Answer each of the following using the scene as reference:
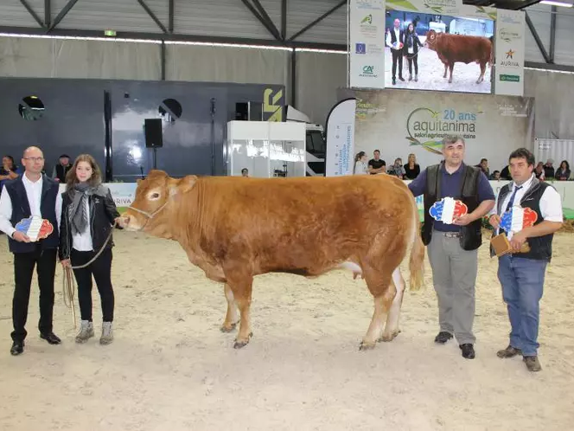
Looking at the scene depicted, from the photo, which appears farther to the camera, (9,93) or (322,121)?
(322,121)

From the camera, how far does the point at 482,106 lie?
54.4 feet

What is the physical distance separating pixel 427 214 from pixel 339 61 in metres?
15.3

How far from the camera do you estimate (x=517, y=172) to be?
3.66 metres

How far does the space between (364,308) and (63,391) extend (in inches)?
116

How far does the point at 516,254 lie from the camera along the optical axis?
369 cm

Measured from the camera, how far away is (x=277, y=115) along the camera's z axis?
11887 millimetres

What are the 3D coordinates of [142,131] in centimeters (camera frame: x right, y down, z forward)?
(-304, -175, 1114)

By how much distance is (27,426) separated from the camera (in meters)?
3.00

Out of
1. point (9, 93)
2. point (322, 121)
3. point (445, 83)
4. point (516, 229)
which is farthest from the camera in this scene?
point (322, 121)

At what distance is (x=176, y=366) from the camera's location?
3893 mm

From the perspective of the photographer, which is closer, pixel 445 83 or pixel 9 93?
pixel 9 93

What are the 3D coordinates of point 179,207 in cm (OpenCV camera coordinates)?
(-86, -7, 423)

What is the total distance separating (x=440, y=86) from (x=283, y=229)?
12754mm

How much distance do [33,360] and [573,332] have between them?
174 inches

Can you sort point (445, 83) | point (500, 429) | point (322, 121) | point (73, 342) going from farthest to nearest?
point (322, 121) > point (445, 83) > point (73, 342) > point (500, 429)

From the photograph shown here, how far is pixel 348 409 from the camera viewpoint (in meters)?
3.21

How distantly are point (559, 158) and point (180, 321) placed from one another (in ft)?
61.5

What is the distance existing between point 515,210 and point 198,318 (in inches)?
117

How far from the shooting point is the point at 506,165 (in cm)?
1703

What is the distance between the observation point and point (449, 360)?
396cm

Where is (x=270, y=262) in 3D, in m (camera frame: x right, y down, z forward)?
(-0.13, 0.37, 4.13)
